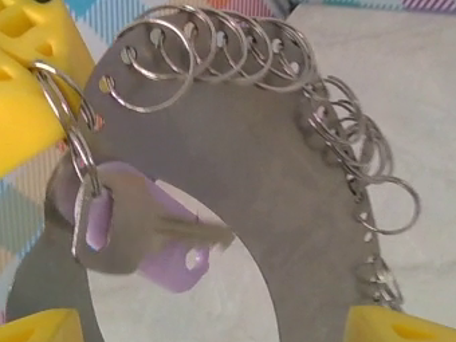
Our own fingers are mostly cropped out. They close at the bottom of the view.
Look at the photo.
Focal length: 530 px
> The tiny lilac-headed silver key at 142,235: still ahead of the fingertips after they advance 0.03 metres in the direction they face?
Yes
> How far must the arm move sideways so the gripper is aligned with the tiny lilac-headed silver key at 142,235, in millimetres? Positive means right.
-17
